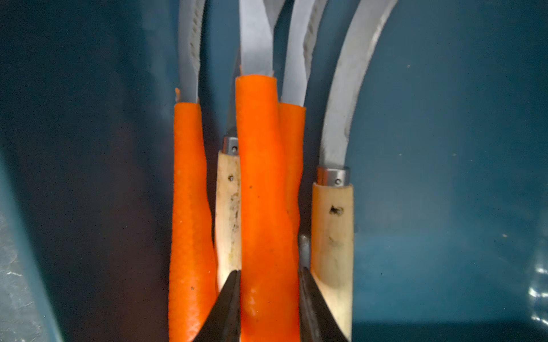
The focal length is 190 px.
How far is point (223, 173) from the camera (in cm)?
9.8
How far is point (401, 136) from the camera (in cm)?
10.3
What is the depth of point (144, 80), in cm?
10.1
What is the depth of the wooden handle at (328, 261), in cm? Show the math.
Physical span ≈ 2.1 cm
Endpoints: (311, 261), (353, 261)
Apparent span = 353 − 311 = 42 px
Depth = focal length × physical span ÷ apparent span = 190 × 2.1 ÷ 42 = 9.5 cm
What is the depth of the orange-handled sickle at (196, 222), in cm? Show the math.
Physical span ≈ 2.0 cm
Endpoints: (172, 222), (211, 223)
Apparent span = √((211 − 172)² + (223 − 222)²) = 39 px
Depth = focal length × physical span ÷ apparent span = 190 × 2.0 ÷ 39 = 9.7 cm
